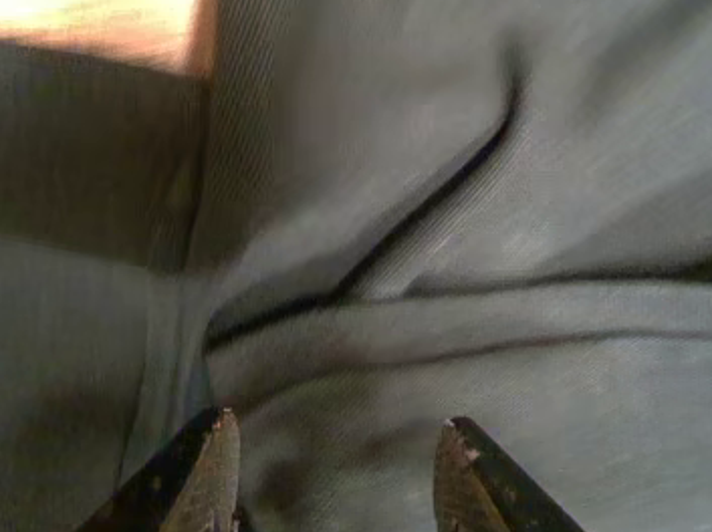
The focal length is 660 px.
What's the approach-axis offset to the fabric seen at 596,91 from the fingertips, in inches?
3.2 inches
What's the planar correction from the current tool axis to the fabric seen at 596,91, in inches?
Right by 2.4 inches, up by 1.2 inches
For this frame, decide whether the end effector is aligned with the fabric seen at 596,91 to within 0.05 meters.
No
